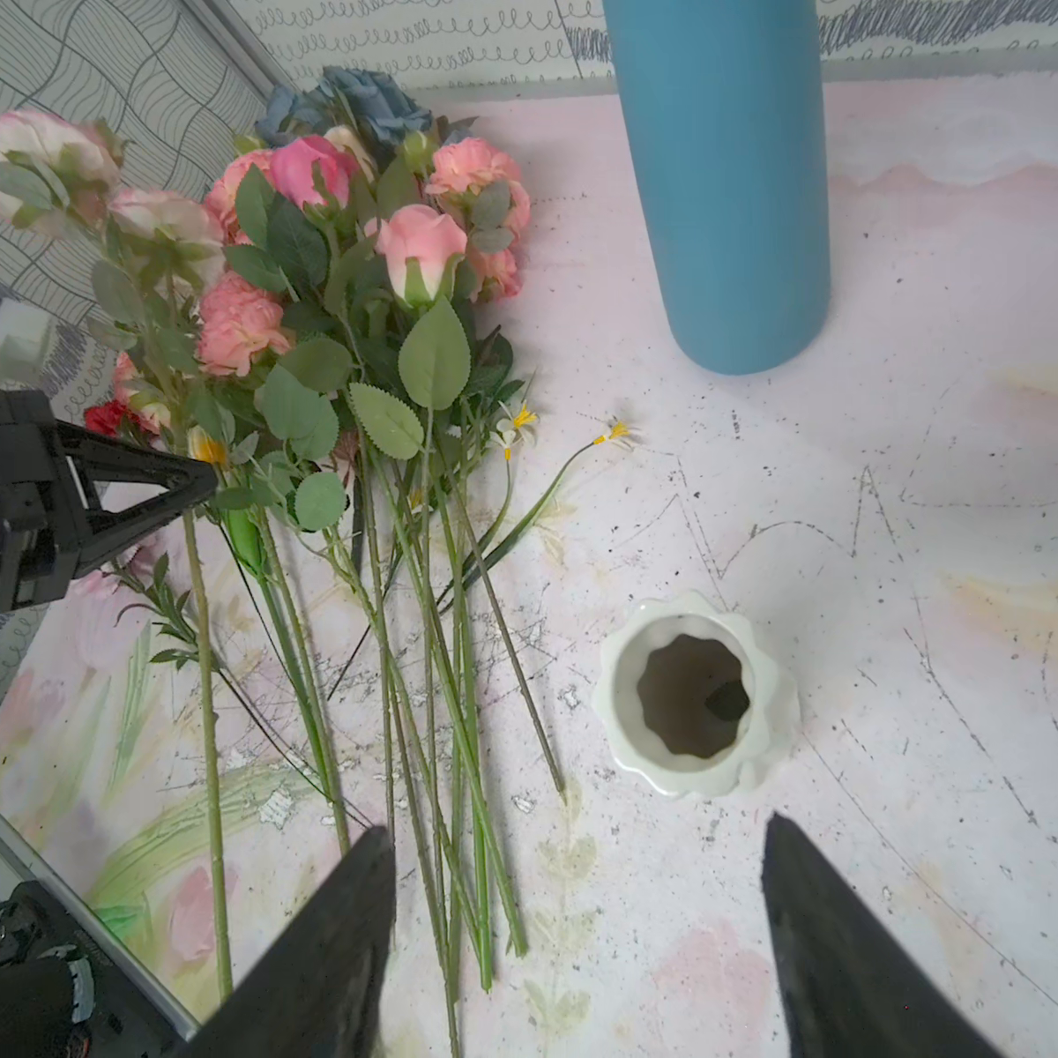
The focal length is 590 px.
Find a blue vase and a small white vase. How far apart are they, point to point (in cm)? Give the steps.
Blue vase: at (717, 68), depth ≈ 21.3 cm
Small white vase: at (664, 619), depth ≈ 17.3 cm
Gap across the image ≈ 18.0 cm
Depth gap = 21.3 - 17.3 = 4.0 cm
Total distance = √(gap across the image² + depth gap²) = √(18.0² + 4.0²) = 18.4 cm
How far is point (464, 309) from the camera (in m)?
0.420
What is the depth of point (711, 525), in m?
0.358
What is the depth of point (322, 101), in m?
0.464
